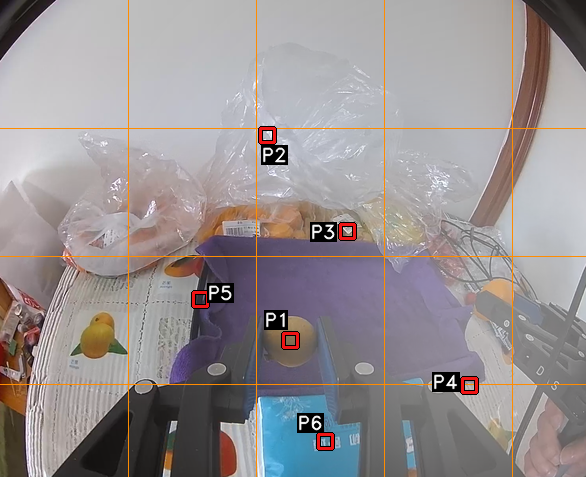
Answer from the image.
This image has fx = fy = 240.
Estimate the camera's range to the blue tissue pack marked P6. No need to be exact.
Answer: 130 millimetres
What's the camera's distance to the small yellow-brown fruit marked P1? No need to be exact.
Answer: 103 millimetres
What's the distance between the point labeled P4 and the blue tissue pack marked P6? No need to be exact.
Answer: 241 millimetres
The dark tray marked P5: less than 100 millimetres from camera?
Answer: no
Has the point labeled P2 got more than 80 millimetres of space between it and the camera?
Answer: yes
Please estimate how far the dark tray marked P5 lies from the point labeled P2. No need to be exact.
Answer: 186 millimetres
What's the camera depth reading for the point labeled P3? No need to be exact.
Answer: 363 millimetres
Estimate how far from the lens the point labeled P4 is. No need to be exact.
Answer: 219 millimetres
